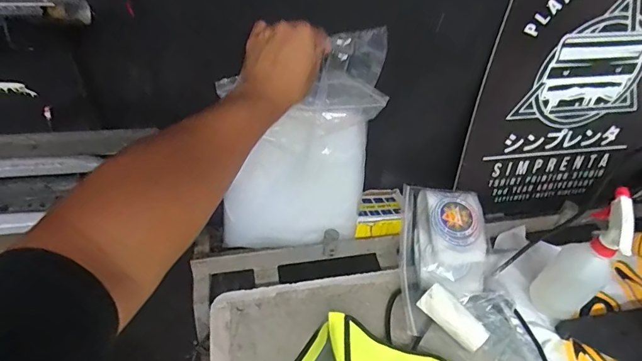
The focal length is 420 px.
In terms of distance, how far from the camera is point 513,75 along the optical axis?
674 millimetres

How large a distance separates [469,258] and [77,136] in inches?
23.80

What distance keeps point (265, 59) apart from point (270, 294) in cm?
38.9

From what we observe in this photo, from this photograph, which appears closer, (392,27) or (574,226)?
(392,27)

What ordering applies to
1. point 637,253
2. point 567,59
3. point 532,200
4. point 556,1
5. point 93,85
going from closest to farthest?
point 93,85 → point 556,1 → point 567,59 → point 637,253 → point 532,200

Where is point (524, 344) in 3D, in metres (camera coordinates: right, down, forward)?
(0.305, 0.246, 0.636)

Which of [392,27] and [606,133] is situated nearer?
[392,27]

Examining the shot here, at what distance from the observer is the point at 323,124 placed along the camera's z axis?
58.1cm

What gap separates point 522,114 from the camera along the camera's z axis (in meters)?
0.729

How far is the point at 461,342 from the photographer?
1.996ft

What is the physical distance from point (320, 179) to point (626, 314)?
513 millimetres

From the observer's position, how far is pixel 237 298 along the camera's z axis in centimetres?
66.9

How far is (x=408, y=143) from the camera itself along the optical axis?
2.477ft

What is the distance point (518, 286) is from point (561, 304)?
3.09 inches

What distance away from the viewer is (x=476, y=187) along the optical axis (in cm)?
80.5

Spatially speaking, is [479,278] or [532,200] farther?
[532,200]

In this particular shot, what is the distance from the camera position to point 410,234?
2.397 ft

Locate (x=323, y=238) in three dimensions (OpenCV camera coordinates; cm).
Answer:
(0.5, 9.8, 72.2)

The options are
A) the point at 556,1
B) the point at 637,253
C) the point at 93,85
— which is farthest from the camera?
the point at 637,253

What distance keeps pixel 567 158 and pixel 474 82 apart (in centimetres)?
28.2

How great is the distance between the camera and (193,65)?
0.597 meters

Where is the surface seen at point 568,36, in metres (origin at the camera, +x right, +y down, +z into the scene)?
(0.377, -0.219, 0.646)

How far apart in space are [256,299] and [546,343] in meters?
0.447
